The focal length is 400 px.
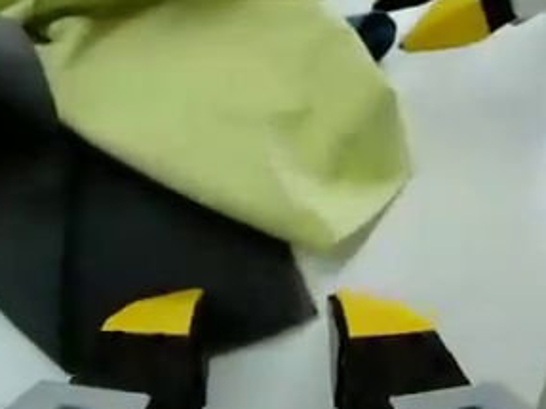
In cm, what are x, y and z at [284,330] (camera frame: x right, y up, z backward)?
(0.4, -4.3, -13.3)

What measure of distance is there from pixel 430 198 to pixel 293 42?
0.100 m

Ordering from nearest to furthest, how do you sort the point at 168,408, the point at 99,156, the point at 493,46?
the point at 168,408 < the point at 99,156 < the point at 493,46

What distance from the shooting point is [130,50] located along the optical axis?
0.594ft

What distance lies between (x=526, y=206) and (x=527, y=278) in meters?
0.045

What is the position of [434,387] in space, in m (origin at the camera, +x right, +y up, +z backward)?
(0.032, -0.039, -0.072)

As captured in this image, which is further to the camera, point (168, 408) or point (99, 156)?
point (99, 156)

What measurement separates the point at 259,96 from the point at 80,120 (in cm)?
7.9

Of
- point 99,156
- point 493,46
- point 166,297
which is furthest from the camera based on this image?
point 493,46

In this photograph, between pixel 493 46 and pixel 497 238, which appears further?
pixel 493 46

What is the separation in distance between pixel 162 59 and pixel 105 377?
5.92 inches

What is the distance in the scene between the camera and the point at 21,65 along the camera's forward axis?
0.131m

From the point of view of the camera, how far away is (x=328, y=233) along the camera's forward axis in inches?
5.79

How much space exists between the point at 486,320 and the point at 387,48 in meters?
0.161

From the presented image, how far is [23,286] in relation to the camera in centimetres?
11.4

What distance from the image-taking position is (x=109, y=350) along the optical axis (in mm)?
86

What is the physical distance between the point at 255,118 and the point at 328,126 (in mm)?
32

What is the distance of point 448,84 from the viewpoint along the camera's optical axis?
0.234m

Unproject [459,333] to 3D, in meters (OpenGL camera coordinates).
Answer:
(0.073, -0.054, -0.143)

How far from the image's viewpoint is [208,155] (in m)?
0.155

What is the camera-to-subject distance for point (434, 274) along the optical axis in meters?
0.157

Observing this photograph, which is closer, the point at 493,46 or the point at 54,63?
the point at 54,63

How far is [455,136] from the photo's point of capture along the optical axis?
8.14 inches
